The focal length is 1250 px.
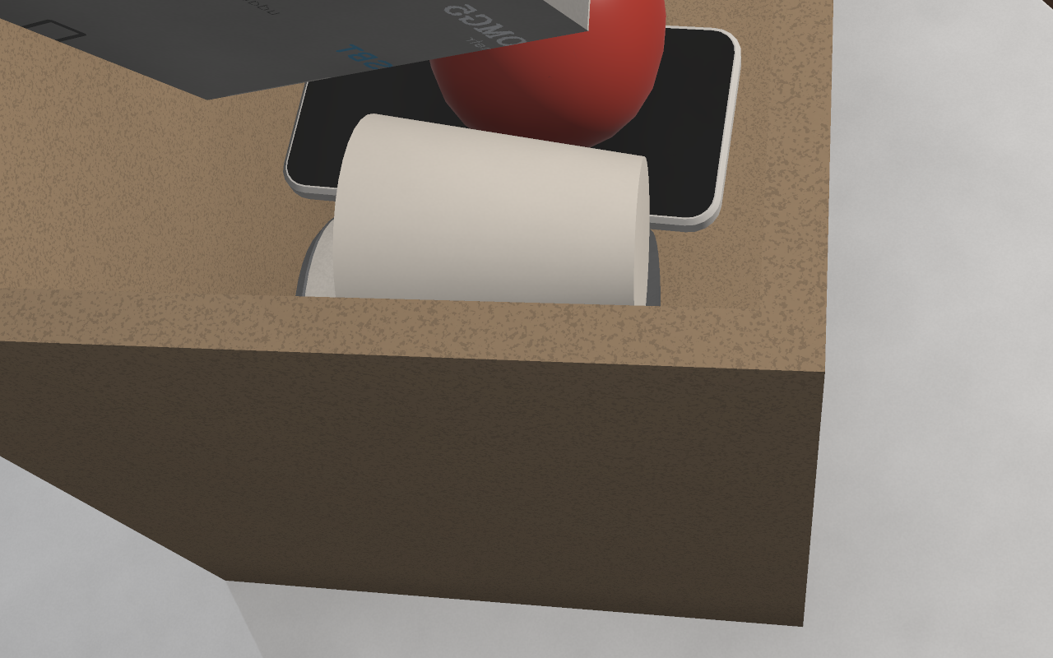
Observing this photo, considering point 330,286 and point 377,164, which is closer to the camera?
point 377,164

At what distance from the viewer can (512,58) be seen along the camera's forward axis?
0.336 metres

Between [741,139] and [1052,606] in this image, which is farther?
[741,139]

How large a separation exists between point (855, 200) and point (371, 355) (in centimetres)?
28.5

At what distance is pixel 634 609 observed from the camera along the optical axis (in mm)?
404

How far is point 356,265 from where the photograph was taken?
319 mm

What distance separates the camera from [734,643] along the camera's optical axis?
401 millimetres

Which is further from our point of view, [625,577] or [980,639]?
[980,639]

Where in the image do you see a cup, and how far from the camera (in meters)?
[488,218], 0.317 meters

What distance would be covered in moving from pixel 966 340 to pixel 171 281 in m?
0.263

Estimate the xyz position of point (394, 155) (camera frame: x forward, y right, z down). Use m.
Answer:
(0.325, -0.034, -0.045)

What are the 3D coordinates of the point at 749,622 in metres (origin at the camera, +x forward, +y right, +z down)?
(0.402, 0.072, 0.095)

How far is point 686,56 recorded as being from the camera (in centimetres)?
40.0

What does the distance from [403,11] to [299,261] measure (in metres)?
0.216

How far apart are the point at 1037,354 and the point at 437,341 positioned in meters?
0.278

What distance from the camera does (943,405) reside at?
420 mm

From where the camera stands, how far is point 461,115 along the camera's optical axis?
36.2 cm

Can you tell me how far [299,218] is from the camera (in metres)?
0.470
